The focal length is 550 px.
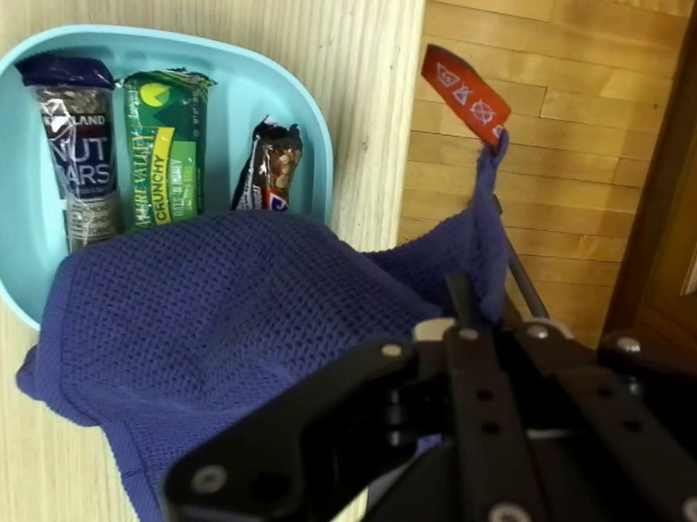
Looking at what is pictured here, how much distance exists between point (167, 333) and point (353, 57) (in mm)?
209

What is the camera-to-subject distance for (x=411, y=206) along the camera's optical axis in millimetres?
1128

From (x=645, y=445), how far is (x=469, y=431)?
2.6 centimetres

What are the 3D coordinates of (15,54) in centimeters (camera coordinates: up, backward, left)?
(10.2, -27.6, 16.3)

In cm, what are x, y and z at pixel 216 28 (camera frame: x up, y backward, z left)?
(13.2, -31.4, 7.5)

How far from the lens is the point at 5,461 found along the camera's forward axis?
38.6 centimetres

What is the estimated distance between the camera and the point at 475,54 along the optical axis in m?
1.030

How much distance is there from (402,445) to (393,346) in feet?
0.072

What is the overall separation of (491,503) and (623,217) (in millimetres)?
1282

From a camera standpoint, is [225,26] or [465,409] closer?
[465,409]

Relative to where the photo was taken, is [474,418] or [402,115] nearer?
[474,418]

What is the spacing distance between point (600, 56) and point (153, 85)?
3.348ft

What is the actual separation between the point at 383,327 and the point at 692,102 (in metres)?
1.150

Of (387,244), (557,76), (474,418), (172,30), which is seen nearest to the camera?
(474,418)

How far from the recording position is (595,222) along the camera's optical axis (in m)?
1.194

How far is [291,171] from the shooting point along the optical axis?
1.036 ft

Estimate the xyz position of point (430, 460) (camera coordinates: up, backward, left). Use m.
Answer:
(-0.032, -0.089, -0.013)

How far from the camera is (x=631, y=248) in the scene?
47.42 inches

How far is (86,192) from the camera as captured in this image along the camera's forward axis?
11.89 inches

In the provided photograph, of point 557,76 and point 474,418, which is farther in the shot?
point 557,76

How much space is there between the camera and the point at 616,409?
8.9 cm

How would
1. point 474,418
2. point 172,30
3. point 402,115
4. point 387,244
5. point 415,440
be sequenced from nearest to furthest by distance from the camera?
point 474,418
point 415,440
point 172,30
point 402,115
point 387,244

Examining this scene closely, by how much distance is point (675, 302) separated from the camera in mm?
1043
